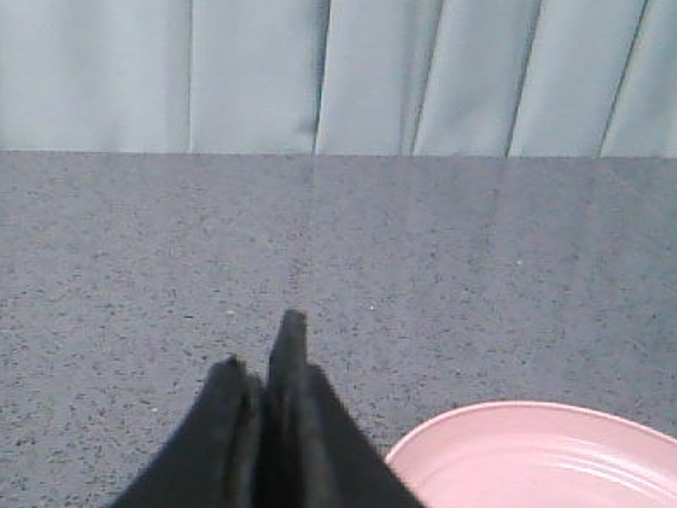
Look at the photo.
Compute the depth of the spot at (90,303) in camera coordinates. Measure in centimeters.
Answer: ~52.7 cm
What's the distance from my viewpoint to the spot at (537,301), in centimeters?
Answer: ~59.3 cm
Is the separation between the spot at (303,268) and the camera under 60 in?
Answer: yes
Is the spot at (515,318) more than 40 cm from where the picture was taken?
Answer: yes
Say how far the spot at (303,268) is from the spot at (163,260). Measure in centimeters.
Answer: ~9.8 cm
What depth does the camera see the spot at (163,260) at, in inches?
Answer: ~23.0 in
